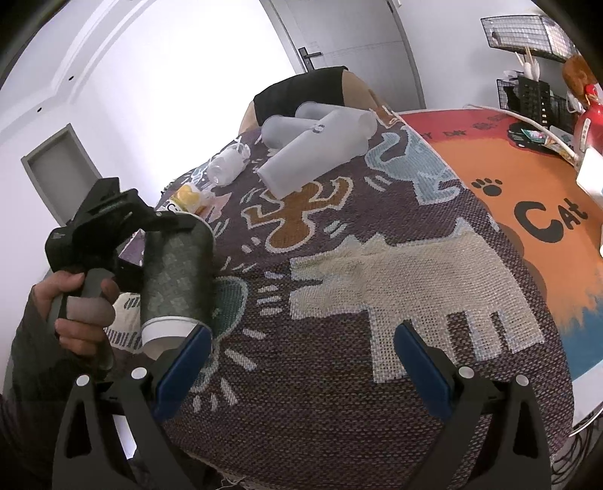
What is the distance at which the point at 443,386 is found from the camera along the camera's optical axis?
0.198 feet

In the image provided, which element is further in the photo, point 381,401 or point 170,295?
point 170,295

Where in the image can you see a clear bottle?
(225, 166)

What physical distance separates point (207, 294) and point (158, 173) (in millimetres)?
2546

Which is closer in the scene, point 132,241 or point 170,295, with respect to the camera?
point 170,295

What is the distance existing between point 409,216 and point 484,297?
10.9 cm

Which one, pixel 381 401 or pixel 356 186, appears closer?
pixel 381 401

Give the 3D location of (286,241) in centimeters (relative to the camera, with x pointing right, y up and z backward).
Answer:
(-1.5, 1.8, -24.8)

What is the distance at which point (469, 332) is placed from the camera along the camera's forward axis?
11.4 centimetres

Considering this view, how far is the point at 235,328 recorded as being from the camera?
19.2 centimetres

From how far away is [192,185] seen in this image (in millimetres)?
381

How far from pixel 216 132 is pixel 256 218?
6.206 ft

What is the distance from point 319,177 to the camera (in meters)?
0.327

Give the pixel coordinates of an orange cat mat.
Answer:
(528, 196)

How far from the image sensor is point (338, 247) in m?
0.208

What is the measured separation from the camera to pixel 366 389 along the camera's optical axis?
0.121 m

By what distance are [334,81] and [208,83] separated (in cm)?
151.0

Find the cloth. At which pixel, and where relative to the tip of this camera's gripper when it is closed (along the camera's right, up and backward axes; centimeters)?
(339, 395), offset (2.3, -4.8, 0.5)

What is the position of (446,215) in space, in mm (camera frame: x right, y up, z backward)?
(137, 40, -185)

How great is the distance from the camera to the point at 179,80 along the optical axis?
133.2 centimetres
